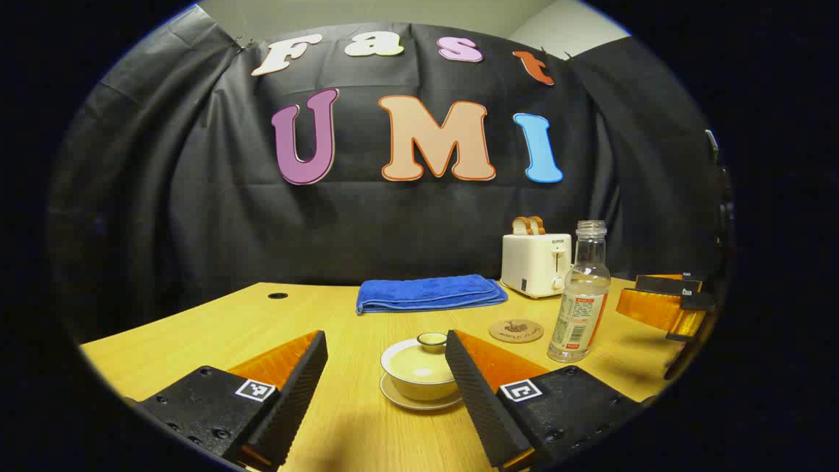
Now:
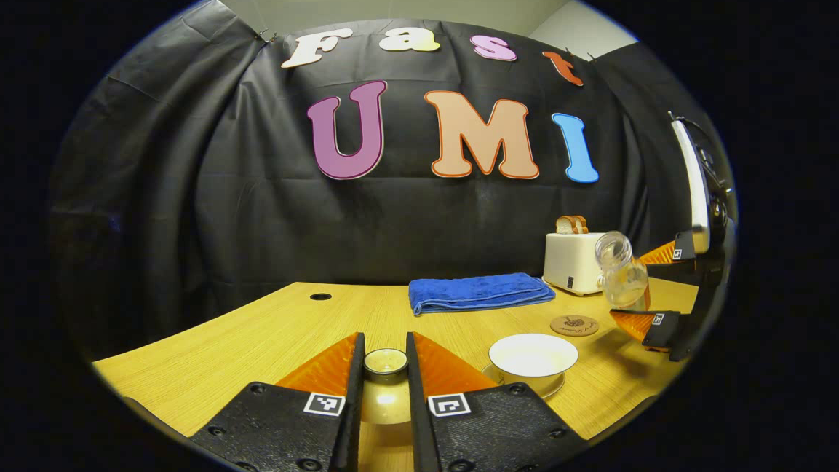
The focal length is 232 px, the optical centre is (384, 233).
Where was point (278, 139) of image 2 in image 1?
[243, 146]
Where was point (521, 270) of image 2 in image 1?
[477, 272]
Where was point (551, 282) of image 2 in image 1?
[507, 284]
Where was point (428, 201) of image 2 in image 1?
[381, 204]
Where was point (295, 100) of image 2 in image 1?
[262, 108]
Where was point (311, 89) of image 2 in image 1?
[276, 97]
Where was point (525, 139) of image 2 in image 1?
[482, 141]
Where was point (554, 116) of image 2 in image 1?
[516, 116]
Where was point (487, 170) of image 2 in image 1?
[439, 172]
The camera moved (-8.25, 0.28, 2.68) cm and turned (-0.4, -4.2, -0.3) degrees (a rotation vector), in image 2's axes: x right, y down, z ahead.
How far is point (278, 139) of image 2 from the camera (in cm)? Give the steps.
Same point in image 1: (243, 146)
Lens distortion: too large to triangulate
Depth by eye ≈ 62.0 cm
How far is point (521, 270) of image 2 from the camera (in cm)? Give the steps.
Same point in image 1: (477, 272)
Lens distortion: too large to triangulate
Depth by eye ≈ 61.1 cm
